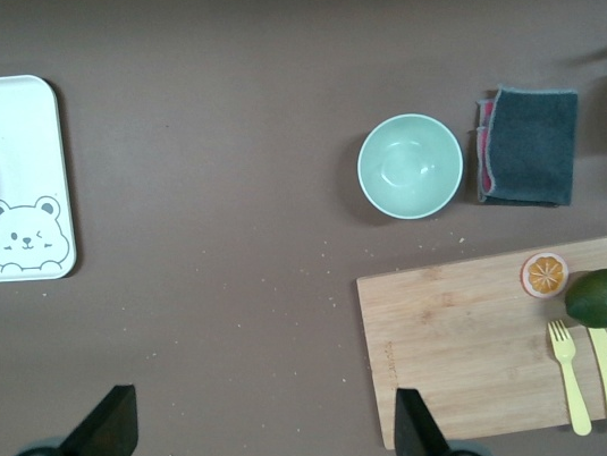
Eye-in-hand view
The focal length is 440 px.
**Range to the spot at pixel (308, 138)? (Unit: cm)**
56.4 centimeters

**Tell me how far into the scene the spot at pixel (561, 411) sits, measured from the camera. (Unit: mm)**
566 millimeters

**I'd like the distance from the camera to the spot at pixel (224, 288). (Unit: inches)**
23.1 inches

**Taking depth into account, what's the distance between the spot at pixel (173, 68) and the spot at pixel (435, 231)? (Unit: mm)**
396 millimeters

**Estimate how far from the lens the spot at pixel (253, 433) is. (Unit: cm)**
60.4 centimeters

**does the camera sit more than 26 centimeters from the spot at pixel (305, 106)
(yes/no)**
yes

